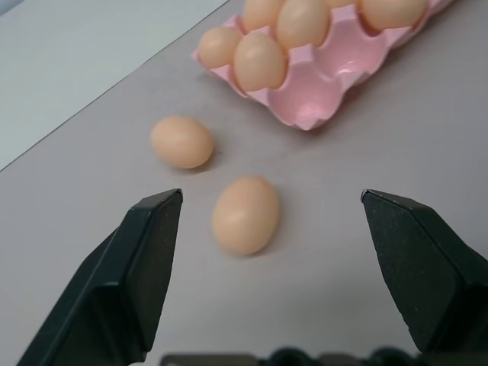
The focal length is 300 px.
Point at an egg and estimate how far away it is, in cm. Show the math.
Location: (246, 213)
Endpoints: (229, 250), (264, 179)
Size in the image = sqrt((264 - 229)^2 + (250 - 179)^2) = 79 px
True size ≈ 4.6 cm
Depth = focal length * true size / size in the image = 300 * 4.6 / 79 = 17.5 cm
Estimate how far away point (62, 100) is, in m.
0.32
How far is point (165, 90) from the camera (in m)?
0.28
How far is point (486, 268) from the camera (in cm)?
6.1
